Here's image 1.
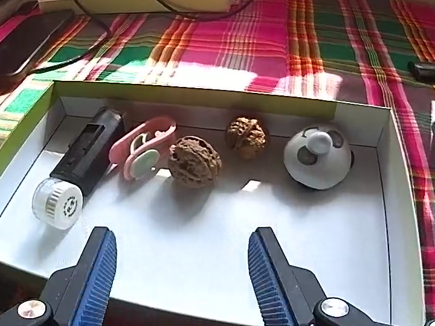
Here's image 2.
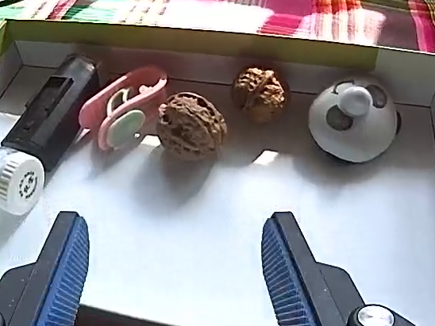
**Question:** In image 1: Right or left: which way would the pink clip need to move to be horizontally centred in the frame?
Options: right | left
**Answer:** right

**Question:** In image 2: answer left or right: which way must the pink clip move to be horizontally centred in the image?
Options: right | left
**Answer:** right

